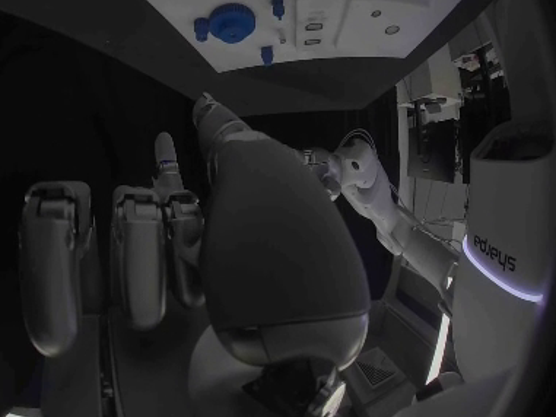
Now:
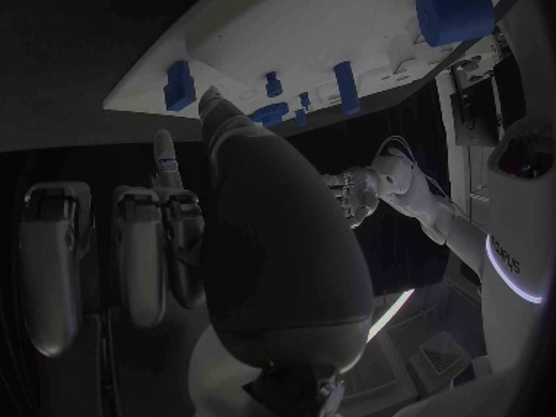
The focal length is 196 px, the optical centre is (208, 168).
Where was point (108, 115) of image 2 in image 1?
out of view
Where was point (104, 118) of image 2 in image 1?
out of view
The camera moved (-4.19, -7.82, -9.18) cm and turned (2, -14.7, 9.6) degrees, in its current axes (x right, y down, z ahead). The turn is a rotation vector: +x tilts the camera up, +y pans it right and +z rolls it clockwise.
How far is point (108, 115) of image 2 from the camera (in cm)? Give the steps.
Same point in image 1: out of view, so can't triangulate
Depth ≈ 20.7 cm
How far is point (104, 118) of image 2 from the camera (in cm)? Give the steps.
Same point in image 1: out of view, so can't triangulate
Depth ≈ 21.2 cm
